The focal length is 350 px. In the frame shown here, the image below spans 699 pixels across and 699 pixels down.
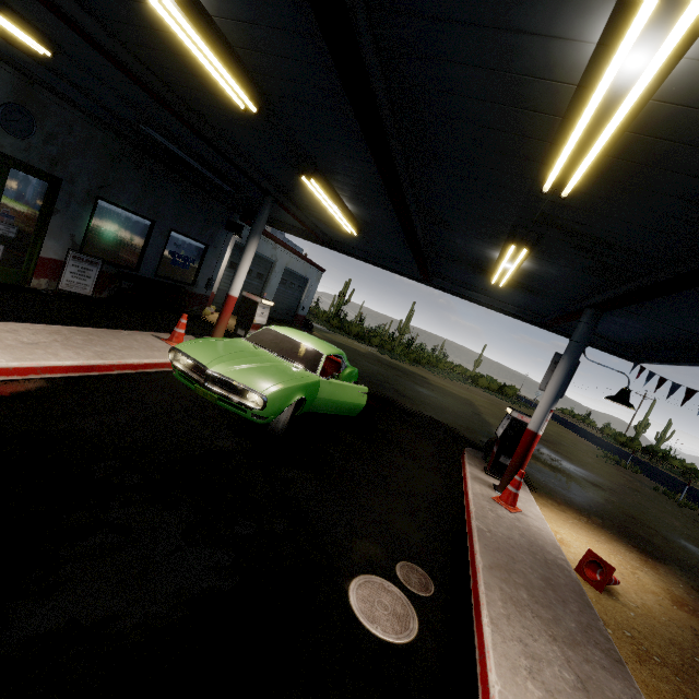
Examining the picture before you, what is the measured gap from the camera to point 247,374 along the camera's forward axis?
16.9 ft

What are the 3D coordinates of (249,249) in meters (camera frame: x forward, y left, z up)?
(8.33, 2.38, 2.38)

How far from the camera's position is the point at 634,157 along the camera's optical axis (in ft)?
9.02

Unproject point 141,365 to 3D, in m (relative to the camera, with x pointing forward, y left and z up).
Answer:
(5.94, 3.54, -0.27)

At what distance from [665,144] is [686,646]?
596 cm

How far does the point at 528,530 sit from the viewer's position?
18.5ft

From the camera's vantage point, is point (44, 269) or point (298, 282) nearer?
point (44, 269)

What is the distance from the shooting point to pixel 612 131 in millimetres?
2314

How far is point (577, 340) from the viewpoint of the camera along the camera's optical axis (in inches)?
256

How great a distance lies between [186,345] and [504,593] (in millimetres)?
5228

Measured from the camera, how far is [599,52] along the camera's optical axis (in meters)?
2.06

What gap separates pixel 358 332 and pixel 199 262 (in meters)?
31.1

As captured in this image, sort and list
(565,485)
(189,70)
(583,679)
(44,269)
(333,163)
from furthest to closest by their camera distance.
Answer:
1. (565,485)
2. (44,269)
3. (333,163)
4. (189,70)
5. (583,679)

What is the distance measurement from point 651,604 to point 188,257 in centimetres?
1375

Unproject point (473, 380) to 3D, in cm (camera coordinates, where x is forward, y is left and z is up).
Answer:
(4691, -1664, -418)

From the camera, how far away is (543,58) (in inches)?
88.4

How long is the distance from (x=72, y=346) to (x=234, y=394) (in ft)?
8.86

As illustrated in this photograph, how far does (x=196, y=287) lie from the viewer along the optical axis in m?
12.6

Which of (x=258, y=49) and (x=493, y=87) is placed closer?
(x=493, y=87)

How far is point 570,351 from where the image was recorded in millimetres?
6527

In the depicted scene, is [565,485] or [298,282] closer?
[565,485]

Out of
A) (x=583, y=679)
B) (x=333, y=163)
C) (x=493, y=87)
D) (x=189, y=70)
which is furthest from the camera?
(x=333, y=163)

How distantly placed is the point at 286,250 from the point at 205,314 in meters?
6.95
